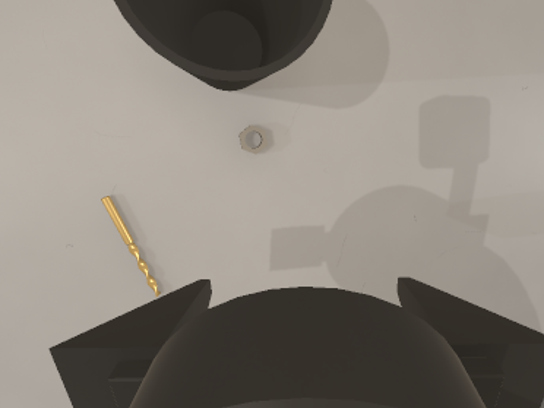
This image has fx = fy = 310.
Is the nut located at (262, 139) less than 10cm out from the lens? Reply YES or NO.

NO

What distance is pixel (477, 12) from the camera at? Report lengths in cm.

I'd say 20.0cm.

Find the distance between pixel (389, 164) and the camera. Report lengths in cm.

About 21.6cm.

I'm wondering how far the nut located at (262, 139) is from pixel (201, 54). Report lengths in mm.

My estimate is 60mm.

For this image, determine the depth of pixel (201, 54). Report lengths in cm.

Around 18.2cm.

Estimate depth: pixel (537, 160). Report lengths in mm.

Maybe 232mm.

